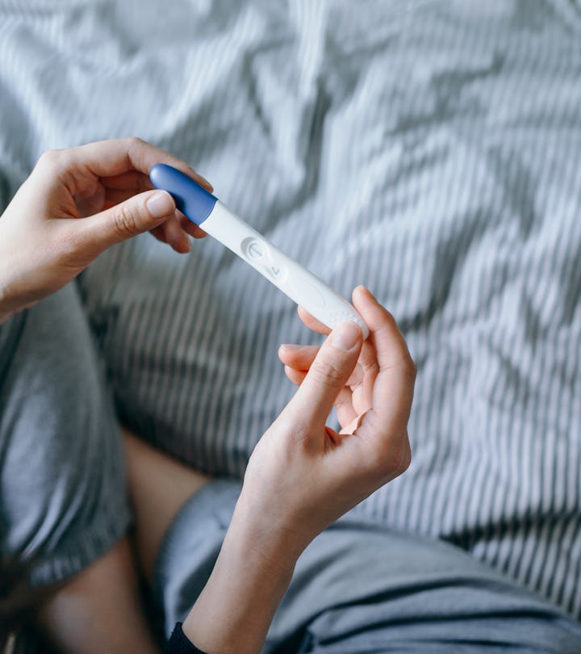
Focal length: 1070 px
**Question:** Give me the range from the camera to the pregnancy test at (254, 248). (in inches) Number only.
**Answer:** 20.8

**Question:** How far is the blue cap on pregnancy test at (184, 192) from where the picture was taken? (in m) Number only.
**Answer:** 0.530

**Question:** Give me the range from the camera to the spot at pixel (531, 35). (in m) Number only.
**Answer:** 0.735

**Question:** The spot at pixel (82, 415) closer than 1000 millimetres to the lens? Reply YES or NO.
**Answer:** YES.

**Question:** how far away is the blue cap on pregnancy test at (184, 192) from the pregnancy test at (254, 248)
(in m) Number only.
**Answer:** 0.044

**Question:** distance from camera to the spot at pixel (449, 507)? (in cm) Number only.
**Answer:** 61.3

